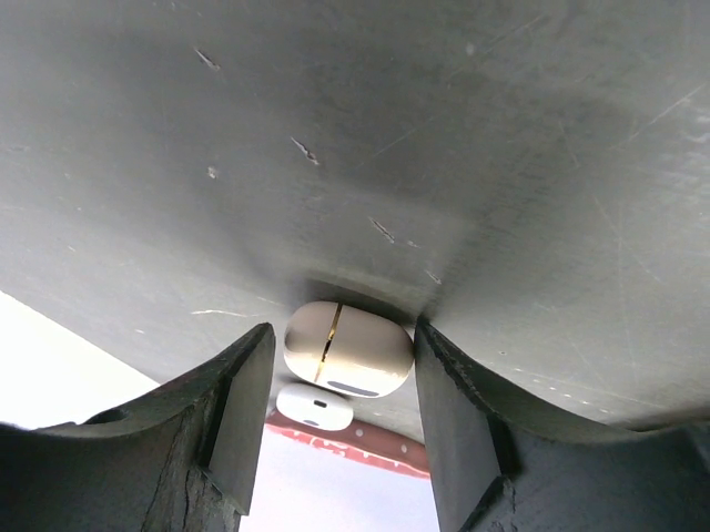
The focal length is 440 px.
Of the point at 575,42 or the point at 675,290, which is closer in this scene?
the point at 575,42

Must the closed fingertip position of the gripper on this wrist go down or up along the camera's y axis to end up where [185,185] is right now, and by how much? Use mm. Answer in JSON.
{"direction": "up", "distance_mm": 41}

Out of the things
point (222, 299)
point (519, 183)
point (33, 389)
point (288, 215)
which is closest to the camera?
point (519, 183)

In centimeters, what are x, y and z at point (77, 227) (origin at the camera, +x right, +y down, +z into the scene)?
(-10.2, -1.5, 15.8)

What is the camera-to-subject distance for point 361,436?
1.255 ft

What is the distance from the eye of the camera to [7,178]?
0.14 meters

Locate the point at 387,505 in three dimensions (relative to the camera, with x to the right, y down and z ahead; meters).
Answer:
(0.062, 0.442, 0.806)

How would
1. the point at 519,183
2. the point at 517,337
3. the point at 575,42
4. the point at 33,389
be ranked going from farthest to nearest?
the point at 33,389 → the point at 517,337 → the point at 519,183 → the point at 575,42

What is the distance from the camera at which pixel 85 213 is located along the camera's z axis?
0.471 feet

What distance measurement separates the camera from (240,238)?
127 millimetres

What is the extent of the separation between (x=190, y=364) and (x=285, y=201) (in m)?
0.33

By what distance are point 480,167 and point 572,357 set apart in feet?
0.29

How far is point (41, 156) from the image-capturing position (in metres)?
0.12

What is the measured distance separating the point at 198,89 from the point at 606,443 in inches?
3.18

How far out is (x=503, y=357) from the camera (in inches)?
6.00

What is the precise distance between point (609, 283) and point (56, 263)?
233 mm

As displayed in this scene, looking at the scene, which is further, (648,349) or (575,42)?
(648,349)

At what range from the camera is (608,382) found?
14.7 cm

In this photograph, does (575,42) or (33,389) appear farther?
(33,389)

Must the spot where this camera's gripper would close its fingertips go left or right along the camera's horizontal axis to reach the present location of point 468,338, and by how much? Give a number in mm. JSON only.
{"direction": "right", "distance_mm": 42}

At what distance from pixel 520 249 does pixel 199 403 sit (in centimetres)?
7.2

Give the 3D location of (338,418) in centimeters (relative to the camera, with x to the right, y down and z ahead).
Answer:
(-1.1, 10.1, 29.5)

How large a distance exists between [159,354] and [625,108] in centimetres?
40.3

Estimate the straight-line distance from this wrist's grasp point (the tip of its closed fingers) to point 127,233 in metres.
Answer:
0.08

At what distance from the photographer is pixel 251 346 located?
11.4 cm

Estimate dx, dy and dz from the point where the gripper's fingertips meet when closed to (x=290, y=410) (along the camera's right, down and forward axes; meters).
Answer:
(-0.041, 0.077, 0.149)

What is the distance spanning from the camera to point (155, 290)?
0.20m
